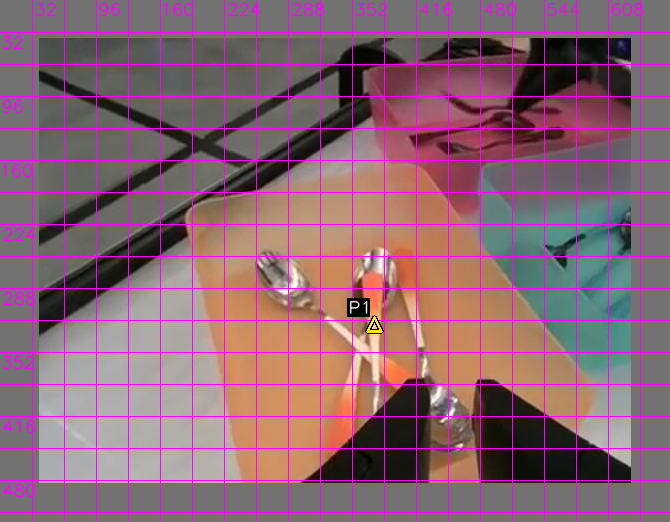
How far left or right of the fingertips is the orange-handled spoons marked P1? left 3.3 centimeters
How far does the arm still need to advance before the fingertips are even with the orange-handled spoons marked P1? about 24.9 centimeters
